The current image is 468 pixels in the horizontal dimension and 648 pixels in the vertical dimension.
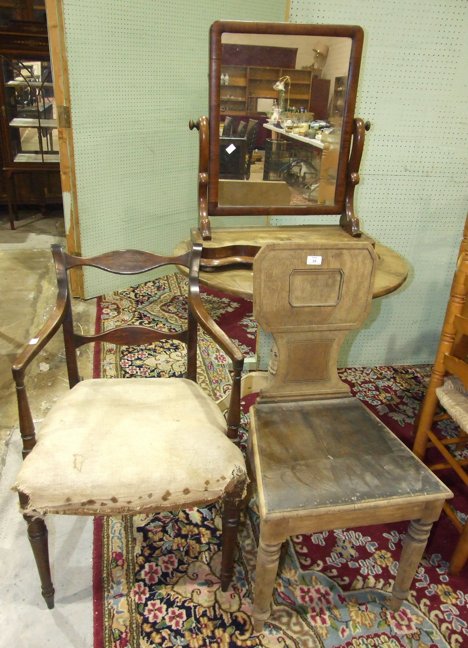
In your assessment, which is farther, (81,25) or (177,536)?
(81,25)

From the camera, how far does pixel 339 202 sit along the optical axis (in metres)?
2.08

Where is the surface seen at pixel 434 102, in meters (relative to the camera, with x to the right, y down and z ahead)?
(0.89, -0.98, 2.23)

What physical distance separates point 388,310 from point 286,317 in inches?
53.0

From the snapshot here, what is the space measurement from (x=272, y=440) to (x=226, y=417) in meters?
0.91

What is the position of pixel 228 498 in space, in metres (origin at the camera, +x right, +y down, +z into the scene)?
(-0.02, 0.47, 1.36)

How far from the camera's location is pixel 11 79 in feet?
13.8

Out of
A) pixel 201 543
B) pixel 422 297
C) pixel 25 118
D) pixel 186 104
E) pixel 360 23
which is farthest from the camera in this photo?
pixel 25 118

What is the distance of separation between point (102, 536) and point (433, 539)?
1.16 meters

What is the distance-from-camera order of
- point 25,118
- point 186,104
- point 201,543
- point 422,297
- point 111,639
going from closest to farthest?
1. point 111,639
2. point 201,543
3. point 422,297
4. point 186,104
5. point 25,118

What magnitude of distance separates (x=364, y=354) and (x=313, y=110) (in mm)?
1350

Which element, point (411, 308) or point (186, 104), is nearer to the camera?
point (411, 308)

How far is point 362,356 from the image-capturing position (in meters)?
2.79

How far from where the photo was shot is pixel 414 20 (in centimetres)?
207

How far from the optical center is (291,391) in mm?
1607

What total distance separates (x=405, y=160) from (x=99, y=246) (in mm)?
2047

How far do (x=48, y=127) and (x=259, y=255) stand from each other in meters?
3.69

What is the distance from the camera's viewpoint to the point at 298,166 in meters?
2.06

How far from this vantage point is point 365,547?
174cm

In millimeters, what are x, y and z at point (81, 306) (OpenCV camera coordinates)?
(-1034, -118, 3410)

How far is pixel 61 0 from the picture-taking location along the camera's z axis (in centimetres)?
282

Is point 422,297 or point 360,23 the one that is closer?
point 360,23

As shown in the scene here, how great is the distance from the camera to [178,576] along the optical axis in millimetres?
1602
